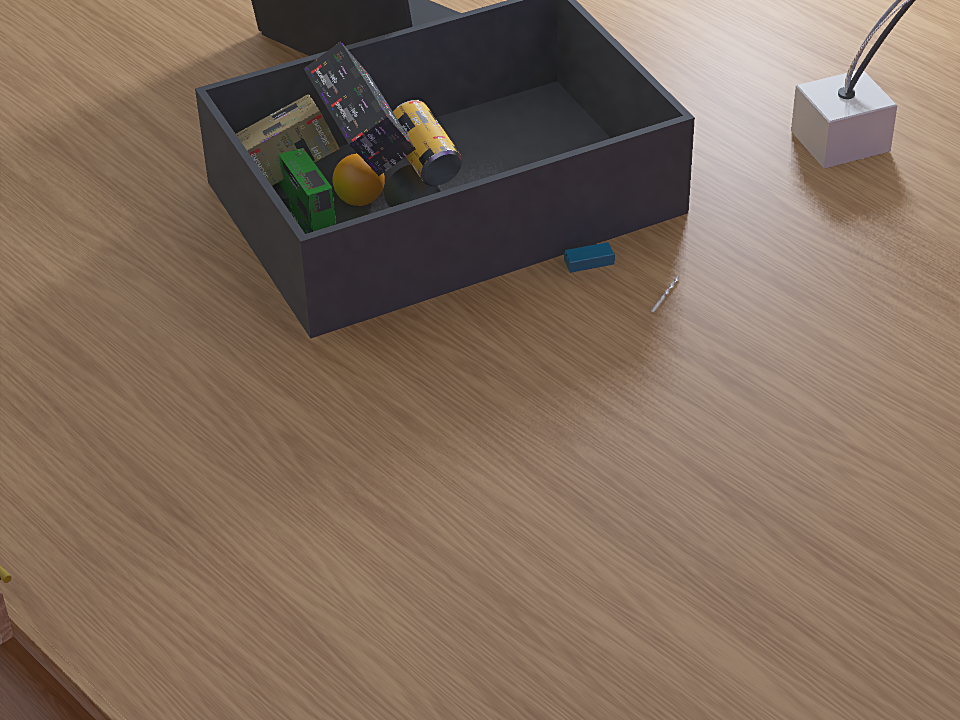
> In this picture, how far from the camera is the block @ x=589, y=257?
(A) 5.52 m
(B) 2.78 m
(B)
> In this picture, how far from the camera is the can @ x=428, y=144?
(A) 2.79 m
(B) 4.54 m
(C) 1.05 m
(D) 1.72 m
(A)
> In this picture, how far from the camera is the box @ x=288, y=136?
(A) 1.37 m
(B) 2.84 m
(B)
> In this picture, how far from the camera is the point at x=561, y=79?
(A) 1.11 m
(B) 1.86 m
(C) 3.12 m
(C)
> In this picture, how far from the camera is the point at x=245, y=333?
(A) 4.29 m
(B) 1.71 m
(C) 2.70 m
(C)
> In this picture, how far from the camera is the point at x=192, y=26?
(A) 6.08 m
(B) 20.78 m
(C) 3.28 m
(D) 11.24 m
(C)
> How far from the camera would you say the point at x=533, y=101 is?
(A) 1.51 m
(B) 3.10 m
(B)
> For this image, determine the depth of the point at x=822, y=88.
(A) 0.83 m
(B) 1.27 m
(C) 2.96 m
(D) 1.94 m
(C)
